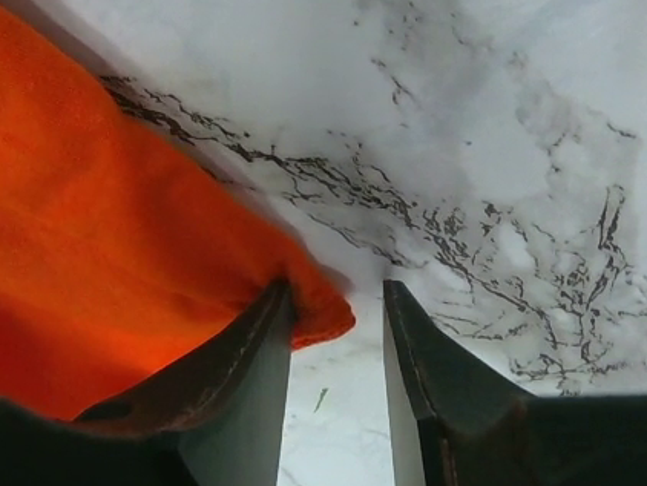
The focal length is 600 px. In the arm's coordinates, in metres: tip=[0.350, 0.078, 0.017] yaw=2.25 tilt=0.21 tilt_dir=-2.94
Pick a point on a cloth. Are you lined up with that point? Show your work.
Cloth: at (54, 253)
Spot straight below the gripper: (334, 288)
Gap right in the picture ≈ -0.059 m
Gap up in the picture ≈ 0.024 m
Picture right, in the arm's axes = (cos(yaw), sin(yaw)) = (cos(2.25), sin(2.25)) = (-0.628, 0.778)
Picture up, in the arm's axes = (-sin(yaw), cos(yaw)) = (-0.778, -0.628)
Move = gap right × picture right + gap up × picture up = -0.059 × (-0.628, 0.778) + 0.024 × (-0.778, -0.628) = (0.018, -0.061) m
Goal = tip + move = (0.350, 0.078) + (0.018, -0.061) = (0.368, 0.017) m
Distance to move = √(0.018² + (-0.061)²) = 0.064 m
Lined up (within 0.02 m)? 0.064 ≥ 0.02, so no
